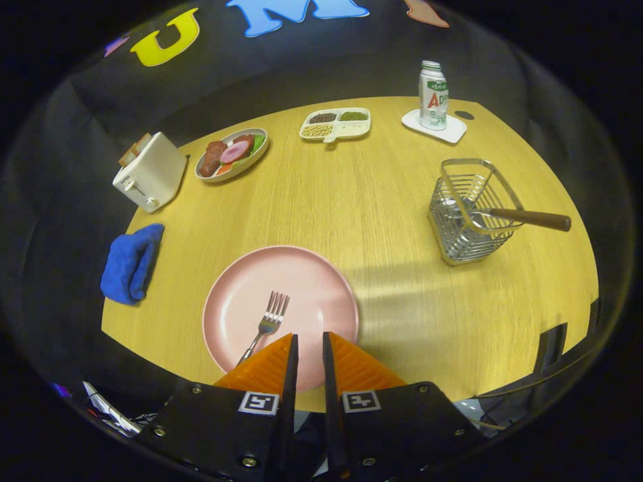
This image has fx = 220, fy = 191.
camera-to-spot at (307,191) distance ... 14 inches
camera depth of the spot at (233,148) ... 17 inches
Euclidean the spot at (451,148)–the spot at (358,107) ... 12 inches
